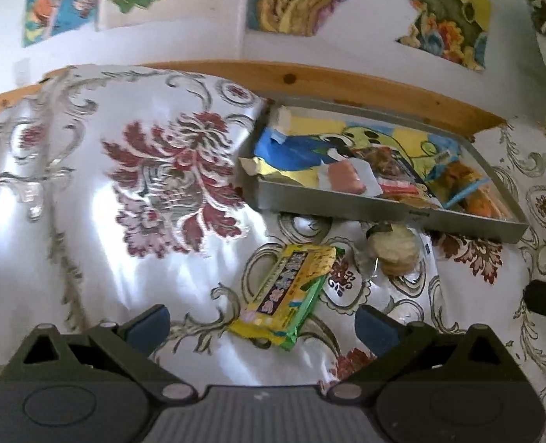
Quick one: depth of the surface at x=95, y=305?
155 mm.
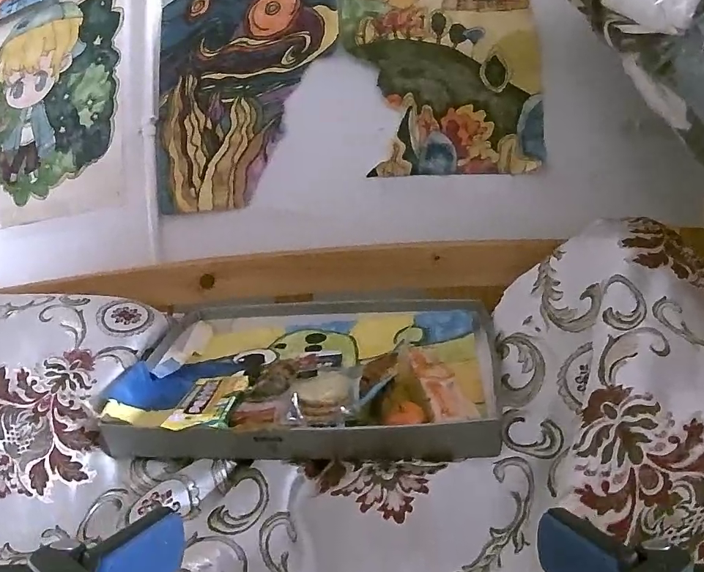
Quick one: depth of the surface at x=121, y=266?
750 mm.
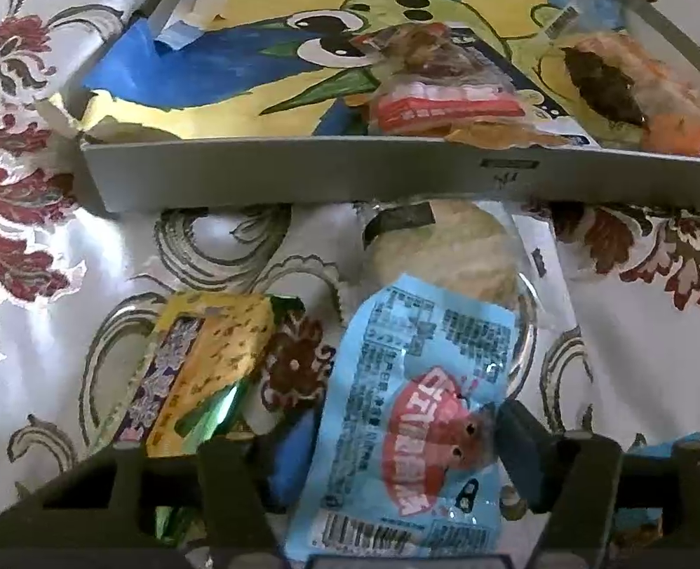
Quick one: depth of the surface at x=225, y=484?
83 mm.
